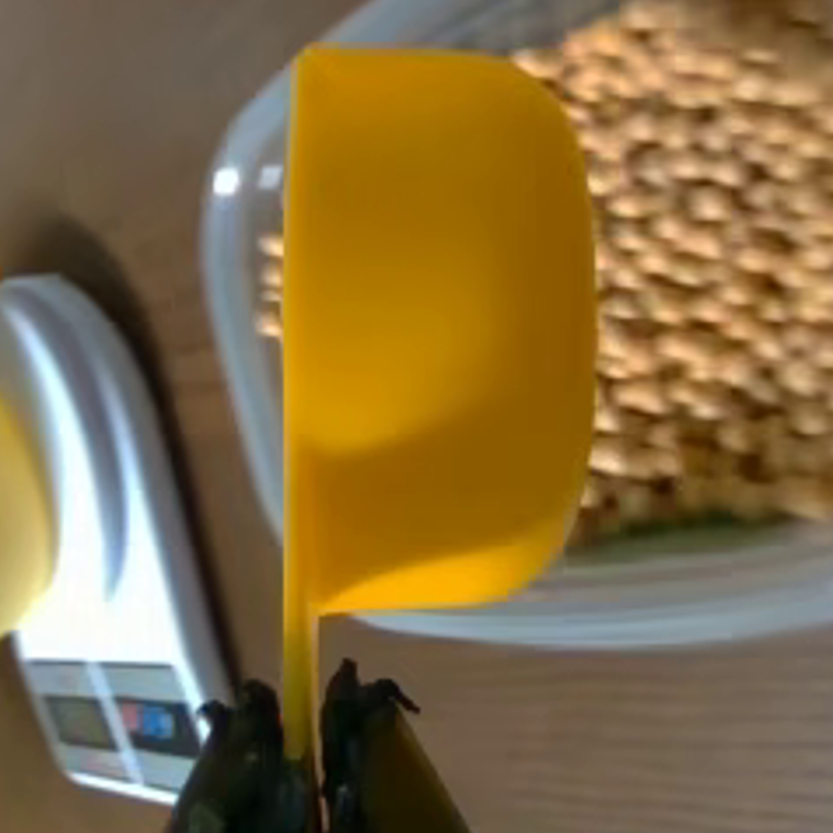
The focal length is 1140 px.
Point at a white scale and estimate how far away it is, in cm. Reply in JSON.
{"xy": [124, 670], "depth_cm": 45.0}
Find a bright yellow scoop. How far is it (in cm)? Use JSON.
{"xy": [435, 183], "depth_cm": 10.2}
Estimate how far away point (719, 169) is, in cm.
18.6
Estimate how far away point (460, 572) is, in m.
0.105
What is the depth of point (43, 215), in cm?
48.6
